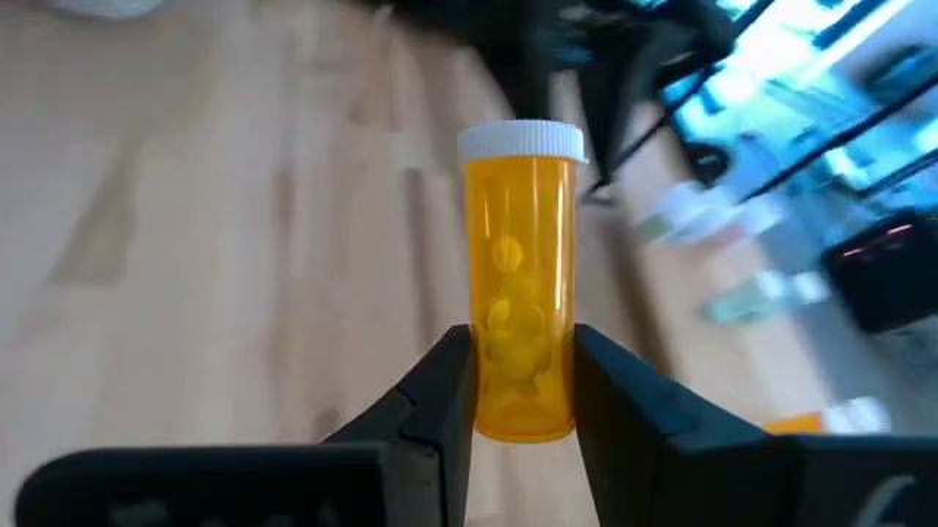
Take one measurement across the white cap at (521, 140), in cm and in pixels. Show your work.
Actual span ≈ 2.6 cm
Edge pixels: (457, 142), (583, 140)
Span in pixels = √((583 - 457)² + (142 - 140)²) = 126 px
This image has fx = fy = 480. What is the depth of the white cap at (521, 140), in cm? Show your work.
Depth = focal length × actual span / span in pixels = 480 × 2.6 / 126 = 9.9 cm
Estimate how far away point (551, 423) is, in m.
0.096
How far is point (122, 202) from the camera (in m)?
0.294
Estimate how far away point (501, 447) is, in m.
0.329
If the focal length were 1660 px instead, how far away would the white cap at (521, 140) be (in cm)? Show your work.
Depth = focal length × actual span / span in pixels = 1660 × 2.6 / 126 = 34.3 cm
